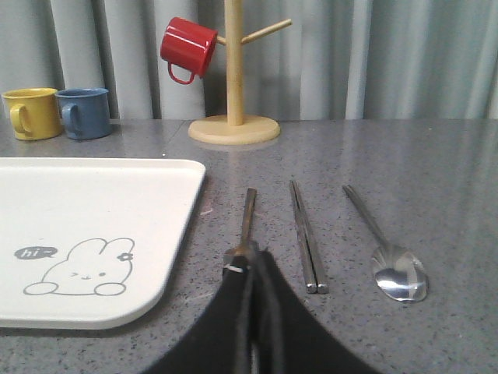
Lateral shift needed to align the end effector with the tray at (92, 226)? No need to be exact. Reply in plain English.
0.14 m to the left.
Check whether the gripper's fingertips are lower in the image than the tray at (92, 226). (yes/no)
Yes.
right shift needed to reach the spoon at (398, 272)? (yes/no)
Yes
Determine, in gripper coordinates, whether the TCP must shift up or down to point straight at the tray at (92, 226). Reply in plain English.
Move the gripper down.
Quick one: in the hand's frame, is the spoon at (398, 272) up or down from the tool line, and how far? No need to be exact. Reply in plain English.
It's 0.09 m down.
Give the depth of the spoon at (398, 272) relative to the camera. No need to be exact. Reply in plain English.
Roughly 0.27 m from the viewpoint.
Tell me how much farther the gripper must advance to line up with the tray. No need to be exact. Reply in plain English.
0.20 m.
